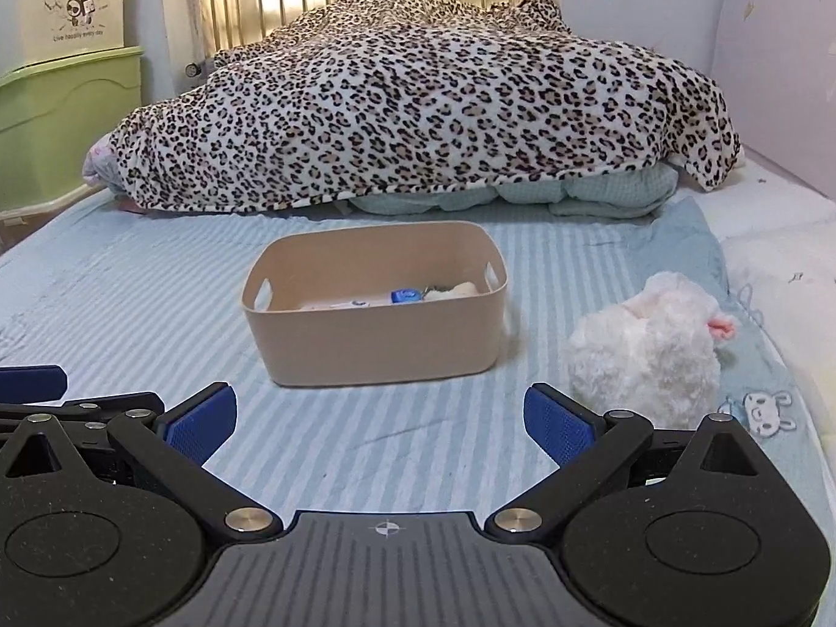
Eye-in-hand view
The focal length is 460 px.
the move from the white plush toy @ [646, 351] to the beige plastic bin @ [377, 336] in camera left/right, up/down, forward/back?
a) left 252 millimeters; up 8 millimeters; forward 102 millimeters b) right 252 millimeters; up 8 millimeters; forward 102 millimeters
Answer: a
Compared with 100 millimeters, is the beige plastic bin @ [377, 336] narrower?
a) Yes b) No
Answer: b
